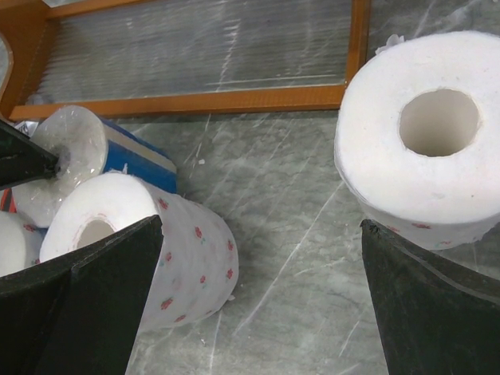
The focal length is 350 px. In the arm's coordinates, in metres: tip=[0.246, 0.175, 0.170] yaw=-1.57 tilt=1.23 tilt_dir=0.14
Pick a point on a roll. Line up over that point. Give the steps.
Roll: pixel (452, 128)
Where the gripper would land: (338, 262)
Error right in the image ≈ 0.090 m
Error up in the image ≈ 0.061 m
Image right, in the arm's axes = (cos(yaw), sin(yaw)) = (cos(-1.57), sin(-1.57)) = (0.001, -1.000)
Image up, in the arm's axes = (-sin(yaw), cos(yaw)) = (1.000, 0.001)
Move = error right · image right + error up · image up = 0.090 · (0.001, -1.000) + 0.061 · (1.000, 0.001) = (0.061, -0.090) m
Target = tip + move = (0.246, 0.175) + (0.061, -0.090) = (0.307, 0.085) m
Distance to move = √(0.061² + (-0.090)²) = 0.109 m
Lined up before moving (within 0.02 m)? 0.109 ≥ 0.02, so no
